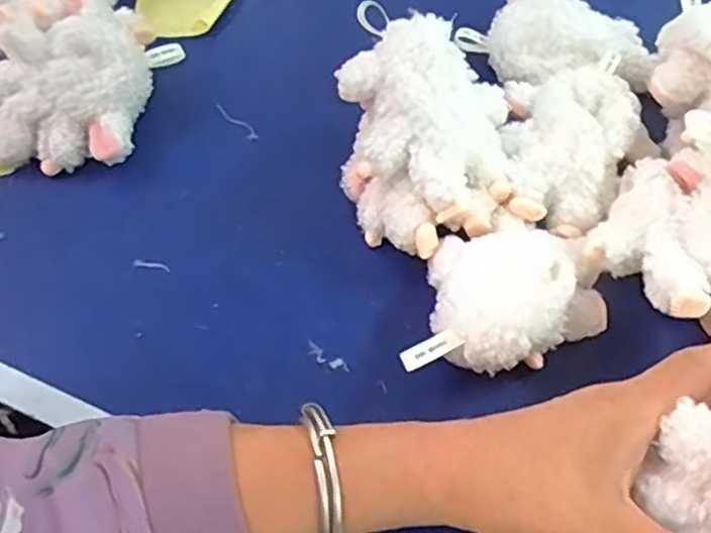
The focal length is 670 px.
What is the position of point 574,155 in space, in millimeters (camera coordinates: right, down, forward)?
(137, -69, 423)

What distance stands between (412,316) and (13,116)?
296mm

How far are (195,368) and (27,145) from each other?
200 millimetres

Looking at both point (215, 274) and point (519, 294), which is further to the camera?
point (215, 274)

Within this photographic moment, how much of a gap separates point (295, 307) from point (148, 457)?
13.9 cm

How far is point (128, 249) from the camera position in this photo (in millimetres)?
434

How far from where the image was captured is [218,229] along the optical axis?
17.54 inches

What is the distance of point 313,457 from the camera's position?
0.304 metres

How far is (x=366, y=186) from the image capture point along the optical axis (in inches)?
17.08

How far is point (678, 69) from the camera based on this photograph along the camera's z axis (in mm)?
436

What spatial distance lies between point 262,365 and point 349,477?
0.374 feet

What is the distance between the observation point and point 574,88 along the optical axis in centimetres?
45.4

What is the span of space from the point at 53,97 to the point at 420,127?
0.246 meters

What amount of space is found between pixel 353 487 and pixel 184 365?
0.149m

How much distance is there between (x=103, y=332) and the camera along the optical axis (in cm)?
40.8

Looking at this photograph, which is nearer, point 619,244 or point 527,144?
point 619,244

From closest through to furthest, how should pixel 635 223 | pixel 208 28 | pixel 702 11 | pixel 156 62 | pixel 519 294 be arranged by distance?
pixel 519 294 < pixel 635 223 < pixel 702 11 < pixel 156 62 < pixel 208 28

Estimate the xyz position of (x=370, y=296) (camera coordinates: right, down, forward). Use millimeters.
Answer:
(9, 19, 423)

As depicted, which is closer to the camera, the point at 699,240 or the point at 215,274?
the point at 699,240

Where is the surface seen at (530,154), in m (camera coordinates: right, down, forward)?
(0.112, -0.072, 0.432)

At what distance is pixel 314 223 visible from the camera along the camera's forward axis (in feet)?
1.490

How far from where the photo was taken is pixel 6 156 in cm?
45.6

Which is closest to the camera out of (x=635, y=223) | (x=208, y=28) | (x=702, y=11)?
(x=635, y=223)
